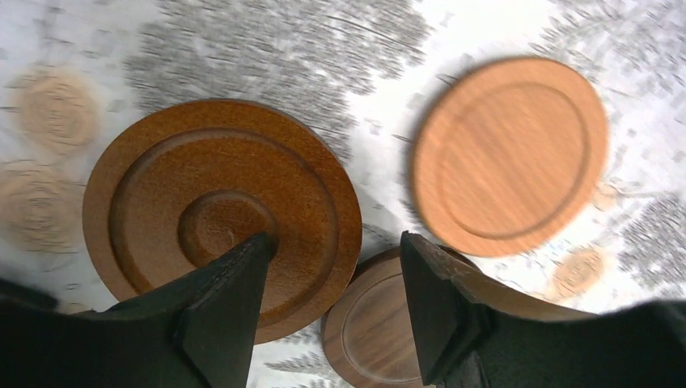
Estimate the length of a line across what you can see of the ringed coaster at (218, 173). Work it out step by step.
True span: about 10.8 cm
Edges: (92, 172), (357, 254)
Span in pixels = sqrt((357 - 92)^2 + (254 - 172)^2) = 277 px
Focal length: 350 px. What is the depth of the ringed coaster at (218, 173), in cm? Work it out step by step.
Distance = focal length * true span / span in pixels = 350 * 10.8 / 277 = 13.6 cm
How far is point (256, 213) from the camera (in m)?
0.142
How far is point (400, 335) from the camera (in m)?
0.174
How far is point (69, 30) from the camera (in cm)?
12.1
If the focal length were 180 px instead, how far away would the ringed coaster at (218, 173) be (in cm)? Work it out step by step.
Distance = focal length * true span / span in pixels = 180 * 10.8 / 277 = 7.0 cm
